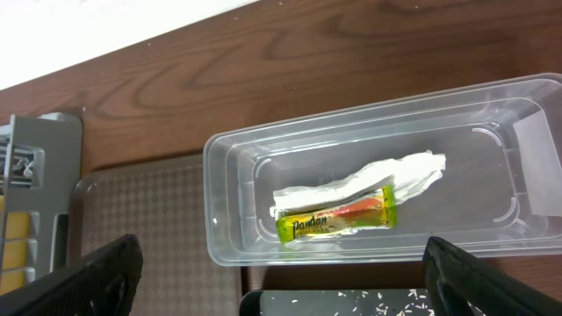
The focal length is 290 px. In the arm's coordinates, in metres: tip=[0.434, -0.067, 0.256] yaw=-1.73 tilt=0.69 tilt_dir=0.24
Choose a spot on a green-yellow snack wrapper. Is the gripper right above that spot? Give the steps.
Green-yellow snack wrapper: pixel (338, 219)
Going straight down, the gripper lands at: (344, 228)
Gap right in the image ≈ -0.007 m
Gap up in the image ≈ 0.010 m
Image right, in the arm's axes = (cos(yaw), sin(yaw)) = (cos(-1.73), sin(-1.73)) = (-0.159, -0.987)
Image up, in the arm's axes = (-sin(yaw), cos(yaw)) = (0.987, -0.159)
Move = gap right × image right + gap up × image up = -0.007 × (-0.159, -0.987) + 0.010 × (0.987, -0.159) = (0.011, 0.005) m
Target = tip + move = (0.434, -0.067) + (0.011, 0.005) = (0.445, -0.062) m
Length of the move = √(0.011² + 0.005²) = 0.012 m
Lined up (within 0.02 m)? 0.012 < 0.02, so yes
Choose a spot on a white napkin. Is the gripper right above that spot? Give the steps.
White napkin: pixel (395, 171)
Going straight down, the gripper lands at: (344, 228)
Gap right in the image ≈ 0.057 m
Gap up in the image ≈ 0.062 m
Image right, in the arm's axes = (cos(yaw), sin(yaw)) = (cos(-1.73), sin(-1.73)) = (-0.159, -0.987)
Image up, in the arm's axes = (-sin(yaw), cos(yaw)) = (0.987, -0.159)
Move = gap right × image right + gap up × image up = 0.057 × (-0.159, -0.987) + 0.062 × (0.987, -0.159) = (0.052, -0.066) m
Target = tip + move = (0.434, -0.067) + (0.052, -0.066) = (0.486, -0.133) m
Length of the move = √(0.052² + (-0.066)²) = 0.084 m
Lined up (within 0.02 m)? 0.084 ≥ 0.02, so no
